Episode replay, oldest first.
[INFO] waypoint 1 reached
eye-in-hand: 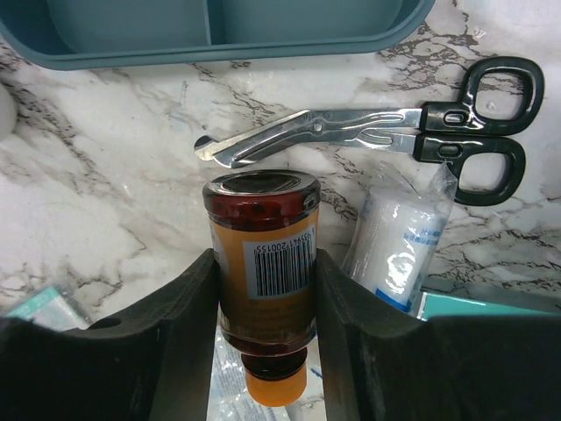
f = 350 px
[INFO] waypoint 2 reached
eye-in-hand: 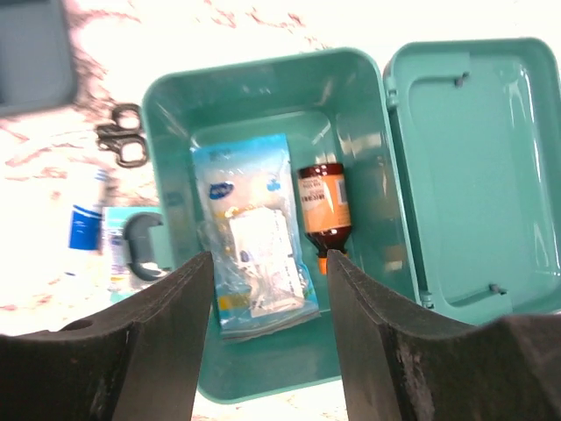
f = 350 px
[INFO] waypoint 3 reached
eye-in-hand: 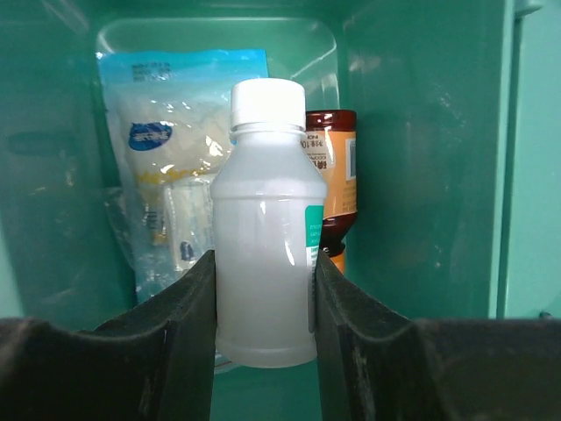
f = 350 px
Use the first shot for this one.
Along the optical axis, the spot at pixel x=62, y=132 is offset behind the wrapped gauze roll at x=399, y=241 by 2 centimeters.
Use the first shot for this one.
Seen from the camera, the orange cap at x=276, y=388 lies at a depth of 15 centimeters.
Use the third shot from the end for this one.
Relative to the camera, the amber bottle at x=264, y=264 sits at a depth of 12 centimeters.
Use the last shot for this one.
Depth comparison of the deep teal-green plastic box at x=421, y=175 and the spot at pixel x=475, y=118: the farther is the deep teal-green plastic box at x=421, y=175.
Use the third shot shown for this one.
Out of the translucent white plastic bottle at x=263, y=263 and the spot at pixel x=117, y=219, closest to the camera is the translucent white plastic bottle at x=263, y=263.
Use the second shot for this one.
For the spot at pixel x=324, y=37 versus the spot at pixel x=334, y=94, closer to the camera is the spot at pixel x=334, y=94.
